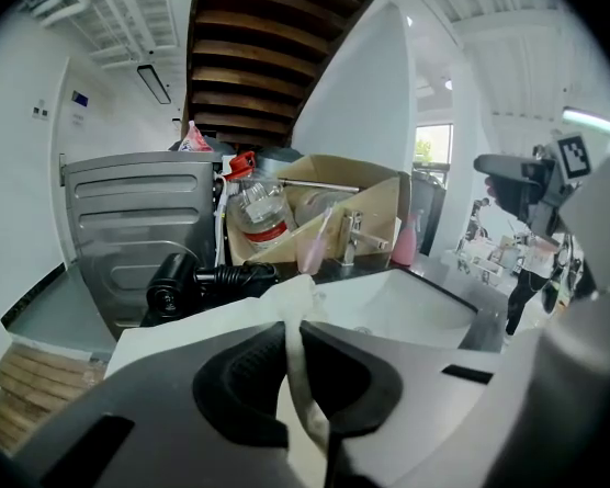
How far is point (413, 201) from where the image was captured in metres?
1.098

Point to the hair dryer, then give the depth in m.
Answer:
[176,285], 0.201 m

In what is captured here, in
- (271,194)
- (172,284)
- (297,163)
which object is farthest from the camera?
(297,163)

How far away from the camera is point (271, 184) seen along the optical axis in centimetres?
62.8

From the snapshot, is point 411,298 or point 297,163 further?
point 297,163

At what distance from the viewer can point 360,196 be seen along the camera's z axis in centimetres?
47.7

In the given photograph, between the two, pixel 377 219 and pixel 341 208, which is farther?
pixel 377 219

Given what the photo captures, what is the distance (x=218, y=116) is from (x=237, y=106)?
289 millimetres

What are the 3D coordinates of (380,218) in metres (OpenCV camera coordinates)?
(0.262, -0.087, 0.551)

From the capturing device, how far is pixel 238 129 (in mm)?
1712

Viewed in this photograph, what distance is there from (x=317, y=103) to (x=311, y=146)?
519mm

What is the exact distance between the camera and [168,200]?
367 mm

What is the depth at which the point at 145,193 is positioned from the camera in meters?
0.327

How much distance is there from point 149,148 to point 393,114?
3.824m

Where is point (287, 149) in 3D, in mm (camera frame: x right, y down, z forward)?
(-137, -819, 1309)

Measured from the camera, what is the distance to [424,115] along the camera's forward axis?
2250mm

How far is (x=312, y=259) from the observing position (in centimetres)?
42.4

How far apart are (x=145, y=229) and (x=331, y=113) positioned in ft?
5.829
